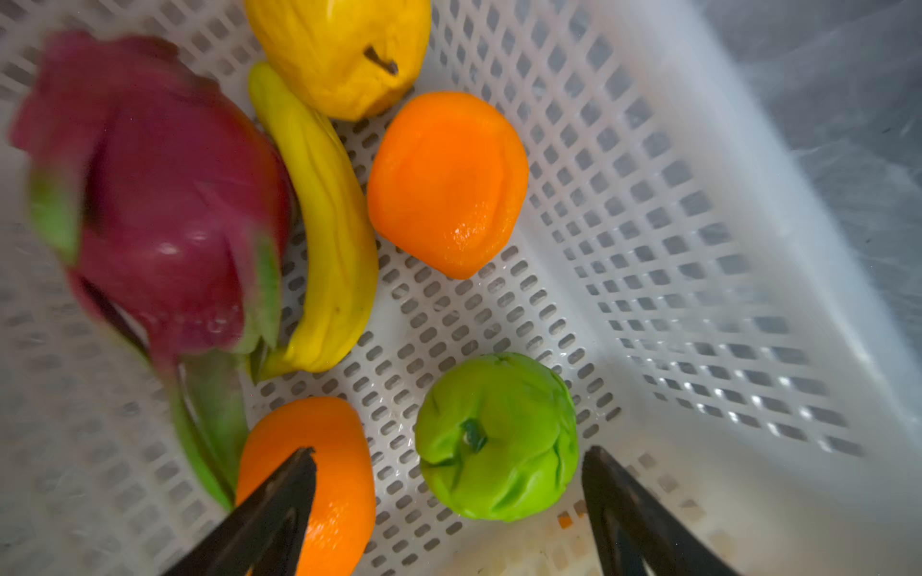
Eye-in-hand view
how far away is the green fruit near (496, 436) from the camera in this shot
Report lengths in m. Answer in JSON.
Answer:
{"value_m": 0.131}
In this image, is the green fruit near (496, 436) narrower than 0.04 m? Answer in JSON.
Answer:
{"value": false}
